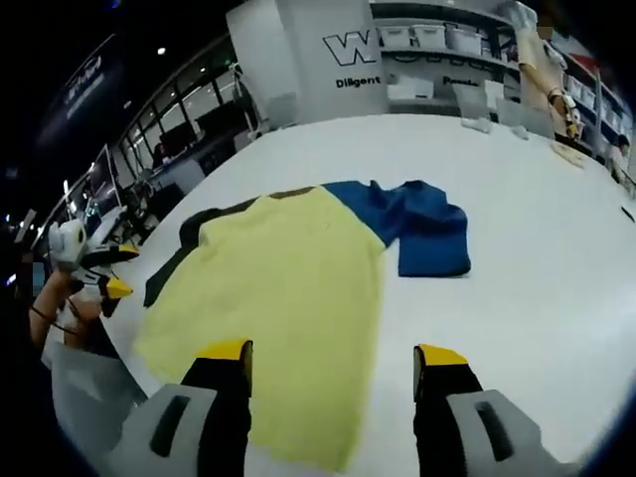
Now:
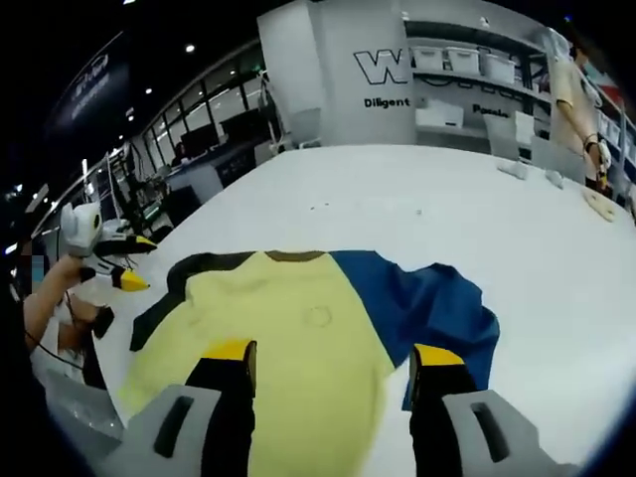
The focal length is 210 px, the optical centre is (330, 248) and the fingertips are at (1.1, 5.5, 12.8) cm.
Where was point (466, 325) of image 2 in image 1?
[435, 212]
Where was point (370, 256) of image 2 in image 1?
[354, 184]
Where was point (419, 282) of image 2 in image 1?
[396, 194]
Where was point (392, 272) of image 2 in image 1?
[373, 190]
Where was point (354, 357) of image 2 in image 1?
[350, 245]
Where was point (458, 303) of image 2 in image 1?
[427, 202]
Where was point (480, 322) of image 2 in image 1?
[446, 211]
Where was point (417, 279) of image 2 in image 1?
[394, 193]
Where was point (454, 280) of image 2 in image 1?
[423, 189]
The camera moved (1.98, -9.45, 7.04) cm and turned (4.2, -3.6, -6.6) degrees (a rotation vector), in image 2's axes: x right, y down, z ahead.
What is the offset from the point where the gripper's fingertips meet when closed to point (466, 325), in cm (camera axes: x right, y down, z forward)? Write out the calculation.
Match in image 1: (435, 212)
Lens distortion: too large to triangulate
Estimated depth: about 17.8 cm
Right of the camera: about 14.5 cm
Down from the camera: about 8.1 cm
Offset = (right, down, depth) - fingertips = (14.5, 8.1, 17.8) - (1.1, 5.5, 12.8) = (13.4, 2.6, 5.0) cm
Is that point where the fingertips would close? no
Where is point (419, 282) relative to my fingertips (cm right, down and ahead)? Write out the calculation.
Match in image 1: (396, 194)
Lens distortion: too large to triangulate
Estimated depth: about 24.3 cm
Right of the camera: about 11.2 cm
Down from the camera: about 4.2 cm
Offset = (right, down, depth) - fingertips = (11.2, 4.2, 24.3) - (1.1, 5.5, 12.8) = (10.1, -1.3, 11.5) cm
Is that point where the fingertips would close? no
